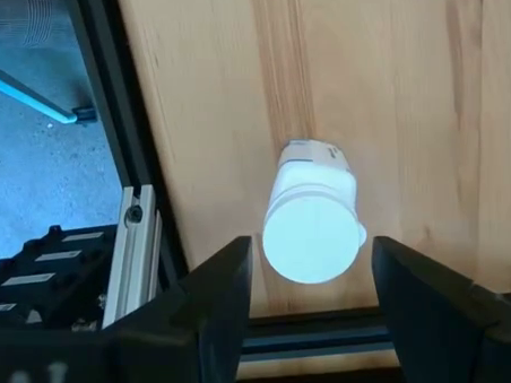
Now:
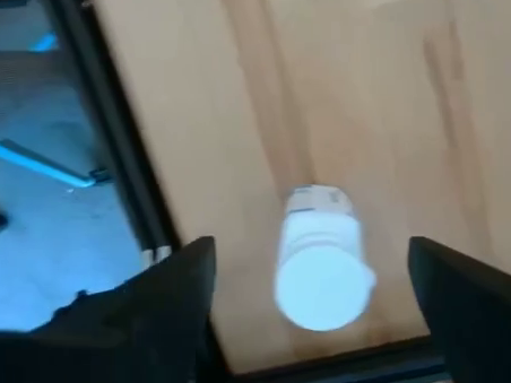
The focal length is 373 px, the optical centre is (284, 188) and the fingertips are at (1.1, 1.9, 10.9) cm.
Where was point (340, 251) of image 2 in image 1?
[336, 204]
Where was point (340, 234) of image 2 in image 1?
[337, 188]
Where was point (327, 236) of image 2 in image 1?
[323, 188]
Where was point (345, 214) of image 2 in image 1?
[342, 169]
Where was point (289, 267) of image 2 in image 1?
[279, 215]
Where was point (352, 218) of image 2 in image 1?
[349, 174]
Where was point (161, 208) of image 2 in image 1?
[149, 147]
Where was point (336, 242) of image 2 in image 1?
[331, 194]
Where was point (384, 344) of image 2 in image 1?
[358, 308]
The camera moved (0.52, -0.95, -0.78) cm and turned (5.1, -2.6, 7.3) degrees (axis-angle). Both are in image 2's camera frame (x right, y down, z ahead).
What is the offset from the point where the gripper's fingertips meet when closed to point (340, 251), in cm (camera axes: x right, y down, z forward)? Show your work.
In image 1: (336, 204)
Lens distortion: small
Without the rotation = (336, 204) rotated by (-5.1, 2.6, -7.3) degrees = (358, 230)
Shift in y = 230 - 251 = -21 px
Pixels from centre = 230 - 188 = 42 px
Depth = (focal length * move down - pixels from centre * move ahead) / shift = (373 * (-0.95) - 42 * (-0.78)) / (-21) = (-354.35 - (-32.76)) / (-21) = -321.59 / (-21) = 15.3 cm
Right of the camera = (x - centre x) * depth / focal length = (340 - 284) * 15.3 / 373 = 2.3 cm
Down from the camera = (y - centre y) * depth / focal length = (251 - 188) * 15.3 / 373 = 2.6 cm
Offset = (right, down, depth) - fingertips = (2.3, 2.6, 15.3) - (1.1, 1.9, 10.9) = (1.2, 0.7, 4.4) cm
If I closed now, would that point be between the fingertips? no
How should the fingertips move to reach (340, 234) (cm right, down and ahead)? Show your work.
In image 1: (337, 188)
Lens distortion: small
Without the rotation = (337, 188) rotated by (-5.1, 2.6, -7.3) degrees = (356, 213)
Shift in y = 213 - 234 = -21 px
Pixels from centre = 213 - 188 = 25 px
Depth = (focal length * move down - pixels from centre * move ahead) / shift = (373 * (-0.95) - 25 * (-0.78)) / (-21) = (-354.35 - (-19.5)) / (-21) = -334.85 / (-21) = 15.9 cm
Right of the camera = (x - centre x) * depth / focal length = (340 - 284) * 15.9 / 373 = 2.4 cm
Down from the camera = (y - centre y) * depth / focal length = (234 - 188) * 15.9 / 373 = 2.0 cm
Offset = (right, down, depth) - fingertips = (2.4, 2.0, 15.9) - (1.1, 1.9, 10.9) = (1.3, 0.1, 5.0) cm
If I closed now, would that point be between the fingertips? no
